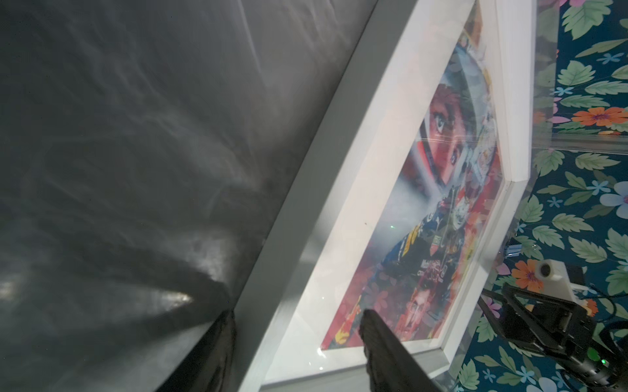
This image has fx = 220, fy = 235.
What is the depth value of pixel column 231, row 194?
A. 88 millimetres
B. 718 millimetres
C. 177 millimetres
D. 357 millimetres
A. 88 millimetres

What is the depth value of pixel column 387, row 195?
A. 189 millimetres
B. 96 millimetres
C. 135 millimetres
C. 135 millimetres

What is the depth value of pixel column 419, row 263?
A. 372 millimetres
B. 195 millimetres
B. 195 millimetres

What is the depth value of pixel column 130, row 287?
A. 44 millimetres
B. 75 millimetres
B. 75 millimetres

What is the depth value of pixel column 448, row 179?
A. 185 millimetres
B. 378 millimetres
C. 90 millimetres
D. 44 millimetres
A. 185 millimetres

